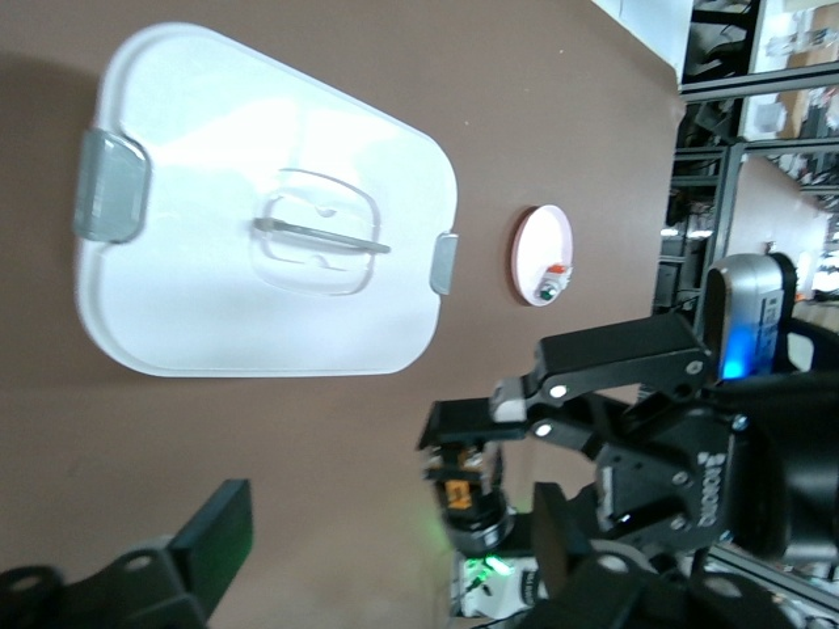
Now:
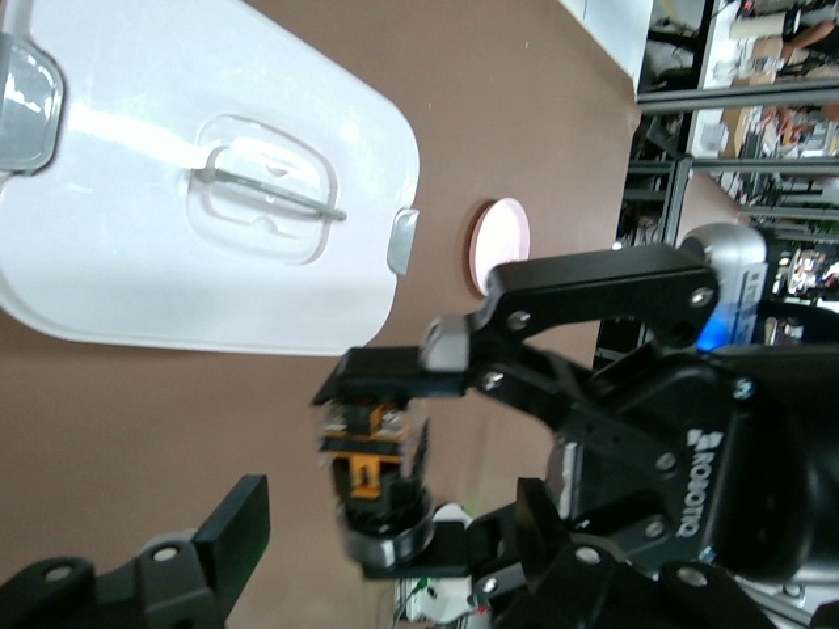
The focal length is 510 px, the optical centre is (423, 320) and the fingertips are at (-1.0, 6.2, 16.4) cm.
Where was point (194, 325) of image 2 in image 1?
[260, 357]
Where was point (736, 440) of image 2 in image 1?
[737, 459]
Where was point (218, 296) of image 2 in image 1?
[279, 330]
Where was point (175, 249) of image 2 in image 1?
[241, 292]
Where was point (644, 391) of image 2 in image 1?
[661, 427]
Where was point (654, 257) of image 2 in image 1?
[661, 333]
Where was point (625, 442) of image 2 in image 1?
[646, 467]
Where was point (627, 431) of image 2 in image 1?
[647, 459]
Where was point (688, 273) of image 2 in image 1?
[683, 351]
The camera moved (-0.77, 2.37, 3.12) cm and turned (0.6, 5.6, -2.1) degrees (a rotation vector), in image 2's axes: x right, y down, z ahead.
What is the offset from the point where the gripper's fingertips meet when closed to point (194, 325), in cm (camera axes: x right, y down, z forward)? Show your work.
Match in image 1: (260, 357)
Lens distortion: small
Corrected for the turn = (260, 357) rotated by (-0.6, -5.6, 2.1) degrees = (202, 357)
Parallax in y = 357 − 325 = 32 px
Pixels from centre = 357 − 320 = 37 px
Depth = (focal length × move down − pixels from centre × move ahead) ÷ parallax = (510 × 2.37 − 37 × 3.12) ÷ 32 = (1208.7 − 115.44) ÷ 32 = 1093.26 ÷ 32 = 34.2 cm
Right of the camera ≈ -15.5 cm
Down from the camera ≈ 0.4 cm
From the fingertips = (right, down, depth) − fingertips = (-15.5, 0.4, 34.2) − (-1.0, 6.2, 16.4) = (-14.5, -5.8, 17.8) cm
Between the fingers? no
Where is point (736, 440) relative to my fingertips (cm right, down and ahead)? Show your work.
Match in image 1: (737, 459)
Lens distortion: small
Corrected for the turn = (737, 459) rotated by (-0.6, -5.6, 2.1) degrees = (668, 467)
Parallax in x = 668 − 736 = -68 px
Pixels from centre = 668 − 423 = 245 px
Depth = (focal length × move right − pixels from centre × move ahead) ÷ parallax = (510 × (-0.77) − 245 × 3.12) ÷ (-68) = (-392.7 − 764.4) ÷ (-68) = -1157.1 ÷ (-68) = 17.0 cm
Right of the camera = (x − centre x) × depth ÷ focal length = (736 − 423) × 17.0 ÷ 510 = 10.4 cm
Down from the camera = (y − centre y) × depth ÷ focal length = (440 − 320) × 17.0 ÷ 510 = 4.0 cm
From the fingertips = (right, down, depth) − fingertips = (10.4, 4.0, 17.0) − (-1.0, 6.2, 16.4) = (11.4, -2.2, 0.6) cm
Between the fingers? no
